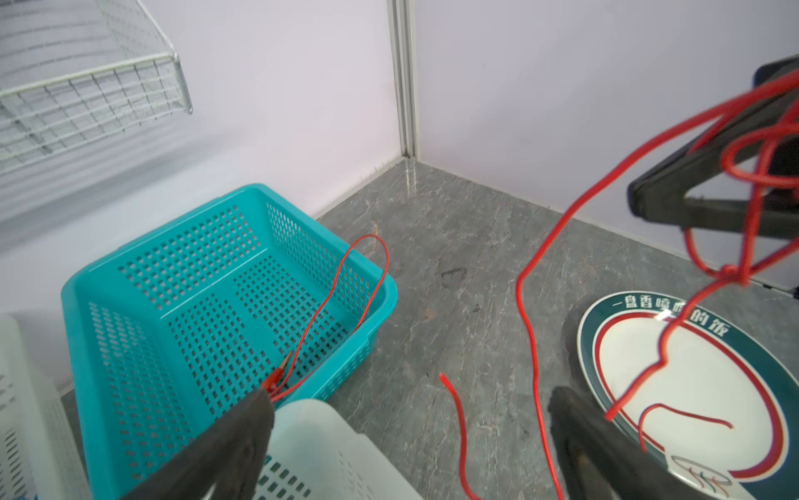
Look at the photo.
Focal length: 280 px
To be level with the plate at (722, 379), the gripper must still advance 14.2 centimeters.
Measured against the claw, the plate lies right.
